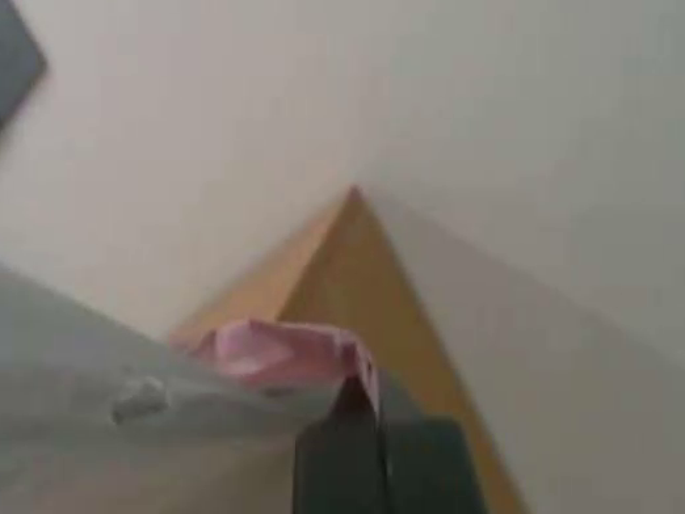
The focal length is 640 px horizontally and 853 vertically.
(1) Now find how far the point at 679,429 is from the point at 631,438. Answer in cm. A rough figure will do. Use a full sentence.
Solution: The actual distance between the point at 631,438 and the point at 679,429 is close to 4 cm.
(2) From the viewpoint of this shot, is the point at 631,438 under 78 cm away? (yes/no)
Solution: yes
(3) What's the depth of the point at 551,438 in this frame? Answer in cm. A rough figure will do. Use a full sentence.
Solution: The point at 551,438 is at a depth of 61 cm.
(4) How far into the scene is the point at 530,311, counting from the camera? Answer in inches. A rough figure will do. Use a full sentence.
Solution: Seen from the camera, the point at 530,311 lies at a depth of 23 in.
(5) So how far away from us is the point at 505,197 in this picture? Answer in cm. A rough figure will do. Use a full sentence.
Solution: The distance from the camera to the point at 505,197 is 55 cm.
